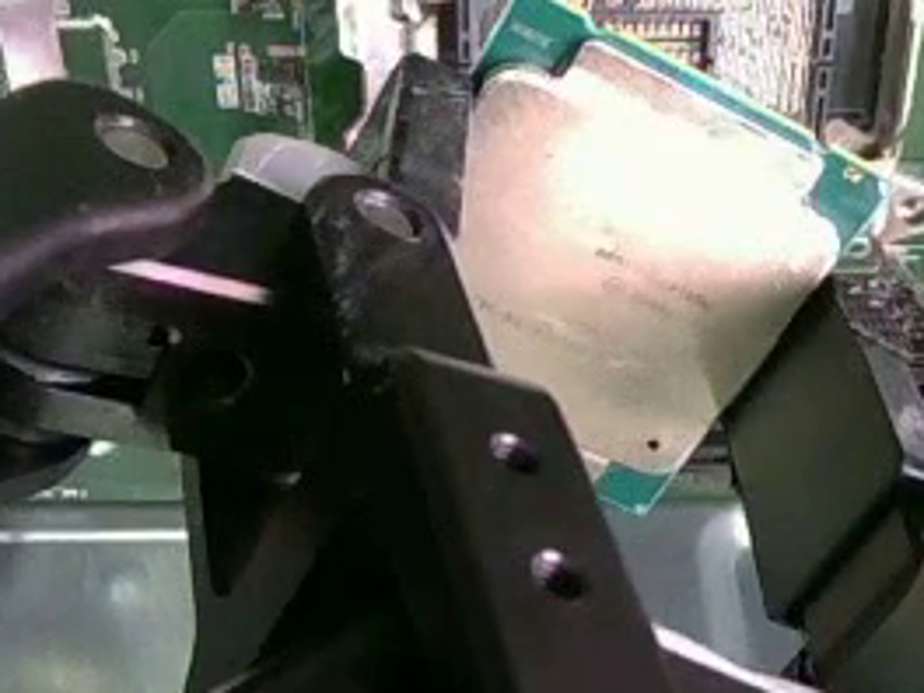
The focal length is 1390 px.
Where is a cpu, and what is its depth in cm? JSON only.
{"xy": [659, 197], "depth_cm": 14.4}
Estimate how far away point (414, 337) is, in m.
0.101
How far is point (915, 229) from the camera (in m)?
0.237
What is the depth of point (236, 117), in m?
0.226
